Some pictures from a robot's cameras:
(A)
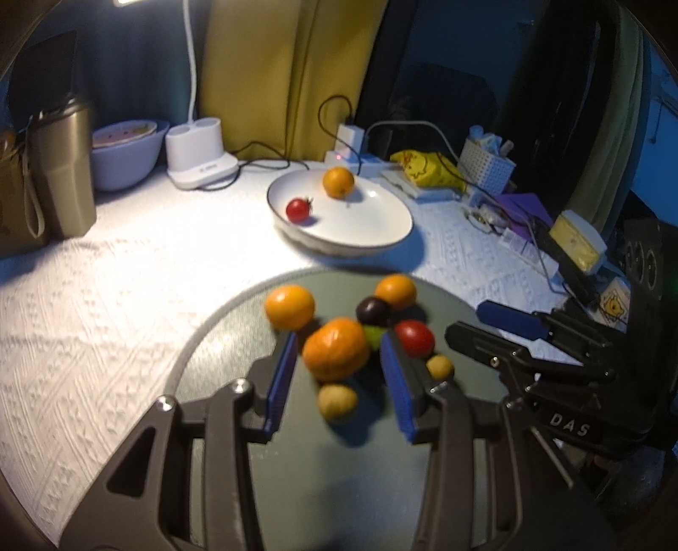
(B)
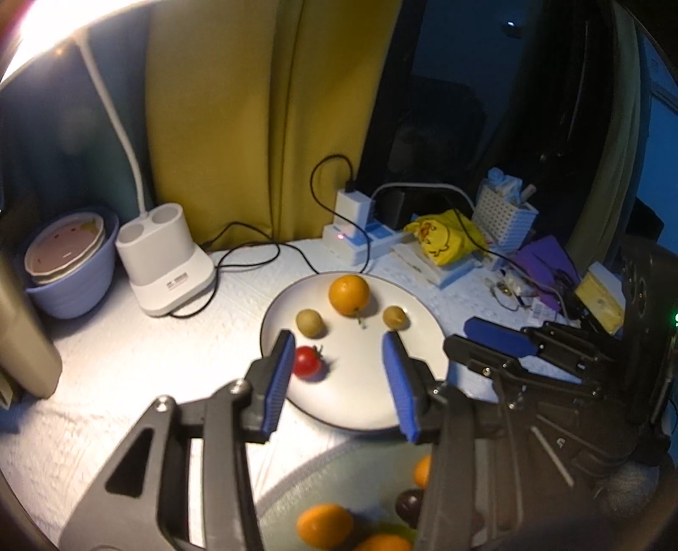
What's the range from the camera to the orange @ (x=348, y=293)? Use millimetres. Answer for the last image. 257
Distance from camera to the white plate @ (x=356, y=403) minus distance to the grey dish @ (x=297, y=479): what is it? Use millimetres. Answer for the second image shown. 57
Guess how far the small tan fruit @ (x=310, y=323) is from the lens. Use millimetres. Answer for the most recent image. 238
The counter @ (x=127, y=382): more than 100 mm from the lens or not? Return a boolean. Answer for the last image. True
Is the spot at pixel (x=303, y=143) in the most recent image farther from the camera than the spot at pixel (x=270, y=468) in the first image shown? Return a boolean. True
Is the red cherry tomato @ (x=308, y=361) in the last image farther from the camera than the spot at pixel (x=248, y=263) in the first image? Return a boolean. False
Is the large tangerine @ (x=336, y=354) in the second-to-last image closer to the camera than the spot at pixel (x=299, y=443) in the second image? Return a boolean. True
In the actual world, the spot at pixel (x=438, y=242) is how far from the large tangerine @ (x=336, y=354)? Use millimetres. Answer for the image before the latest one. 255
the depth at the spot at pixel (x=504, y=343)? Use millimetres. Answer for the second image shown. 153
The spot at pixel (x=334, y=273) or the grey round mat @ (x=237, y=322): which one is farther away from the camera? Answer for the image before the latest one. spot at pixel (x=334, y=273)
